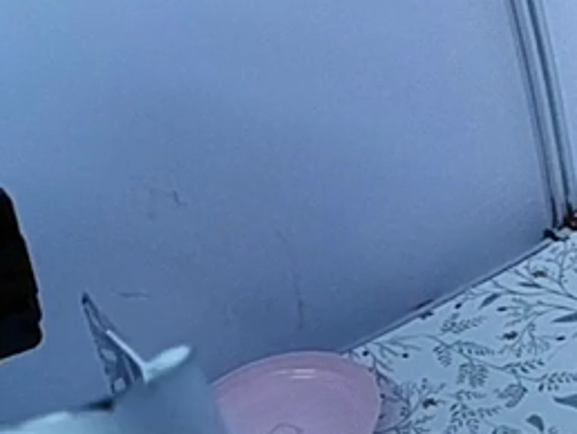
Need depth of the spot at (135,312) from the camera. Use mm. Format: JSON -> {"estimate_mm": 770}
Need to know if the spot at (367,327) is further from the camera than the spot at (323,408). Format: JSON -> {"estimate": true}
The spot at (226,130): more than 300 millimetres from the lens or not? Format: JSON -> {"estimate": true}
